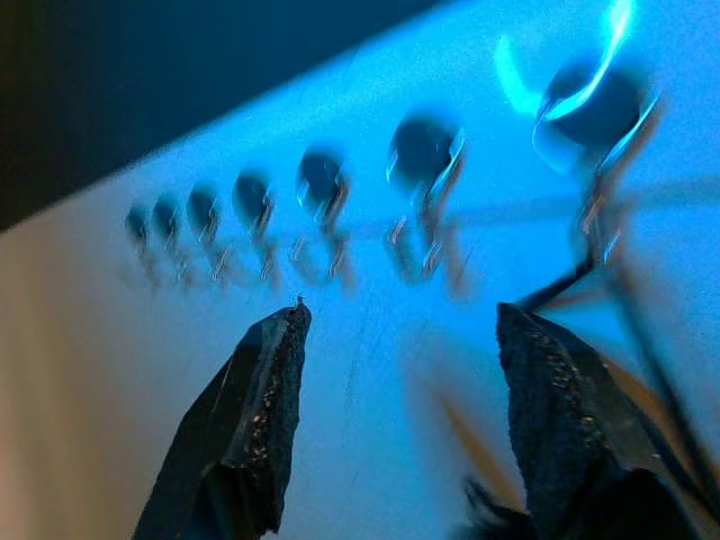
Question: the spot at pixel (477,425) or the spot at pixel (237,169) nearer to camera
Answer: The spot at pixel (477,425).

Question: the keys at (563,282) or the spot at pixel (289,195) nearer to camera
Answer: The keys at (563,282).

Question: the spot at pixel (640,83) or the spot at pixel (451,215) nearer to camera
Answer: The spot at pixel (640,83).

